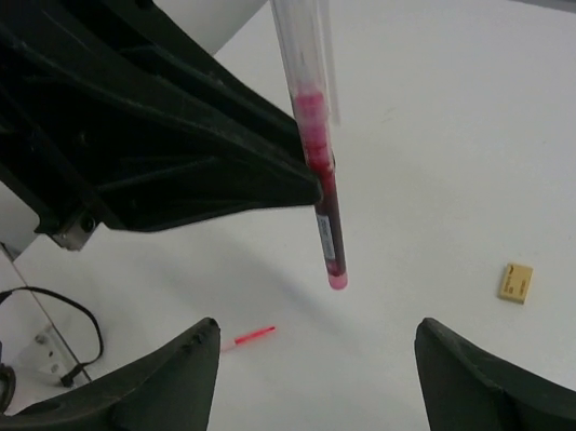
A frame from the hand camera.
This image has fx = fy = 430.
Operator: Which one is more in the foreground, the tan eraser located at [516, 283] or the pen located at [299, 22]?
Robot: The pen
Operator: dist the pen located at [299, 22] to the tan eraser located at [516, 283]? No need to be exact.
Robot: Approximately 13 in
